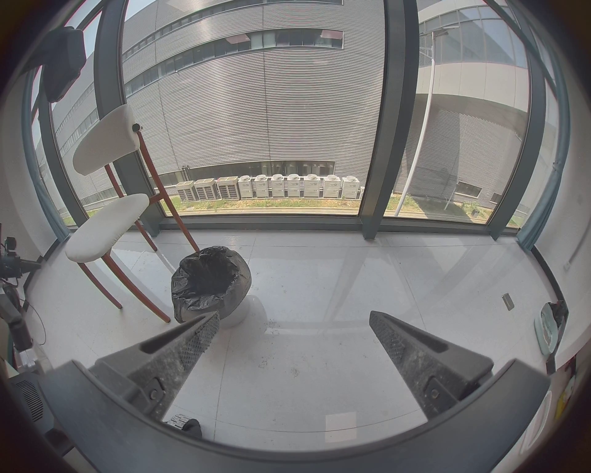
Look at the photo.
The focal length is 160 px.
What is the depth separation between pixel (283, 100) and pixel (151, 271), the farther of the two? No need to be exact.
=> about 5 inches
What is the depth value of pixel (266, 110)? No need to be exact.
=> about 25 inches
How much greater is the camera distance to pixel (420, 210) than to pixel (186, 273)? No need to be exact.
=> about 17 inches
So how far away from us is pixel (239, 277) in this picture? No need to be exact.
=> about 20 inches
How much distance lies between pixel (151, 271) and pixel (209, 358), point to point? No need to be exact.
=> about 25 inches
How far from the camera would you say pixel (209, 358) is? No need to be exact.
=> about 18 inches
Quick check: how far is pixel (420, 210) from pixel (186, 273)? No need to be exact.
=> about 53 inches
